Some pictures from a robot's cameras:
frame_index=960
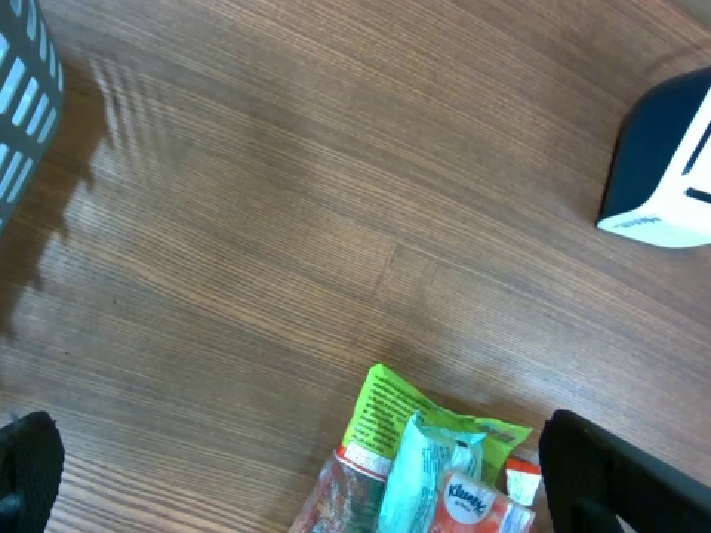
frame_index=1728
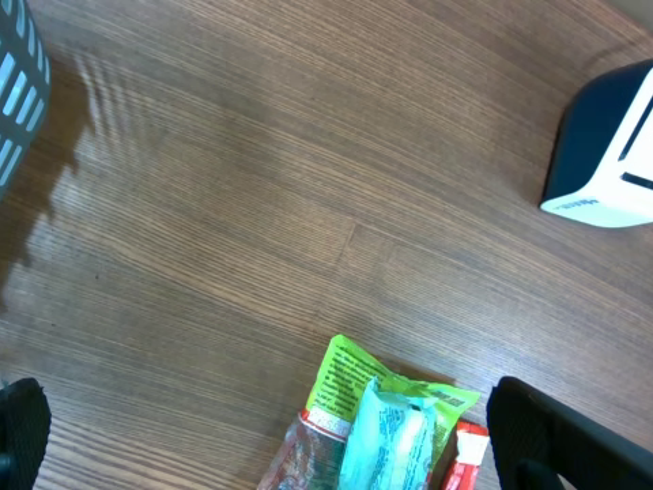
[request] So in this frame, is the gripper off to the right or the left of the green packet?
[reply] left
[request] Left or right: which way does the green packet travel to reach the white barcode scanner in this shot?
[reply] right
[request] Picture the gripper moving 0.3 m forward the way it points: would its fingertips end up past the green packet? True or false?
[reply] true
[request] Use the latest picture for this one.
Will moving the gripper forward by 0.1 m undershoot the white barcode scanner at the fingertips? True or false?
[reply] true
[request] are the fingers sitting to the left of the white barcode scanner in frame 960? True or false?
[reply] true
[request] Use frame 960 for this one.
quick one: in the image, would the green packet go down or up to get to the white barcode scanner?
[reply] up
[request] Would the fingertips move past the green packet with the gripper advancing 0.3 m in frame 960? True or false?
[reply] true
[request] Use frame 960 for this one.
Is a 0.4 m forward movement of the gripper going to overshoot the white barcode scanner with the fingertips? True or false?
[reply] true
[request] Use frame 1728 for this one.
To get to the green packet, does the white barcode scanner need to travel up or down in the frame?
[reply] down
